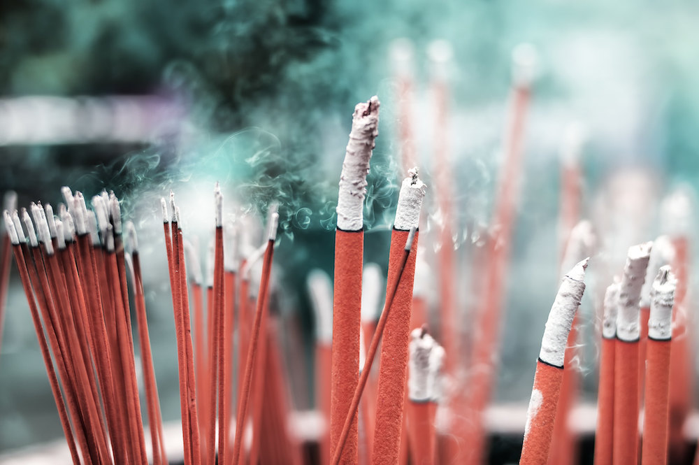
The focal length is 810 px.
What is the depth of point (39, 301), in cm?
28.9
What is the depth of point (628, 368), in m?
0.297
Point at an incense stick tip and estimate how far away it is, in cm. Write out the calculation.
Pixel: (563, 316)
Opposite edges: (547, 362), (582, 260)
Size in the image = sqrt((582 - 547)^2 + (362 - 260)^2) = 108 px
Actual size ≈ 3.5 cm
Distance from the camera = focal length * actual size / size in the image = 810 * 3.5 / 108 = 26.2 cm
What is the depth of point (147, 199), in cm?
37.6
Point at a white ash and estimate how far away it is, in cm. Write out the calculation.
Pixel: (358, 165)
Opposite edges: (347, 229), (375, 95)
Size in the image = sqrt((375 - 347)^2 + (229 - 95)^2) = 137 px
Actual size ≈ 4.6 cm
Distance from the camera = focal length * actual size / size in the image = 810 * 4.6 / 137 = 27.2 cm
